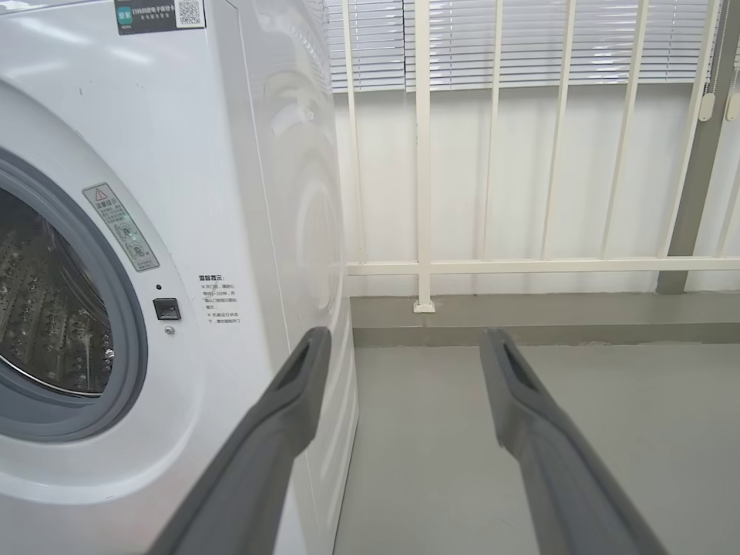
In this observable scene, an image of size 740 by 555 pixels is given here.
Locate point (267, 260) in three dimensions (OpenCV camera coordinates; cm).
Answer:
(-9.4, -1.5, 35.2)

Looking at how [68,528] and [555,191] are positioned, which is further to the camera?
[555,191]

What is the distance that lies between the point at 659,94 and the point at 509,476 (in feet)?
3.98

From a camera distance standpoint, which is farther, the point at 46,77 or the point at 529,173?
the point at 529,173

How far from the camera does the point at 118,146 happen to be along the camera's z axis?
0.30 metres

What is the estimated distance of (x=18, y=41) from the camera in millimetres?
288

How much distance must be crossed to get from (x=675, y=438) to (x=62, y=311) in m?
1.20

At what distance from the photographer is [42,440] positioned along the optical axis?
1.414ft

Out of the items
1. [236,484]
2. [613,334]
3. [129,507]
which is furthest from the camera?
[613,334]

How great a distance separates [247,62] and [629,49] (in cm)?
127.3

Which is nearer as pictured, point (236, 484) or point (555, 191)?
point (236, 484)

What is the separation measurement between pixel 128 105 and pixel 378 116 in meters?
1.08

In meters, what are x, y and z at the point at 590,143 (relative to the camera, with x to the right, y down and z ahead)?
(0.692, -0.423, 1.193)

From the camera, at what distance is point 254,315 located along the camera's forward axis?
33.6 centimetres

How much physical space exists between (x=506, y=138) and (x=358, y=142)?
48.1 centimetres

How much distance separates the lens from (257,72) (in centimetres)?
34.4

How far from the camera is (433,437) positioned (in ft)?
2.65

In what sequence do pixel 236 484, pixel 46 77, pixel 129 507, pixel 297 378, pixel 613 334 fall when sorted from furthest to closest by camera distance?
pixel 613 334 → pixel 129 507 → pixel 46 77 → pixel 297 378 → pixel 236 484

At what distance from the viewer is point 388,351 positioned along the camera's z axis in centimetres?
118.0

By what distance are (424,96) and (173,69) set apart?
3.099 ft

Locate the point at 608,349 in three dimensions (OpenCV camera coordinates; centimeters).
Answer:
(72.1, 21.7, 110.0)

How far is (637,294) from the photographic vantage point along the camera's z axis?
1.32 m

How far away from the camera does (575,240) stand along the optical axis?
1.27 m
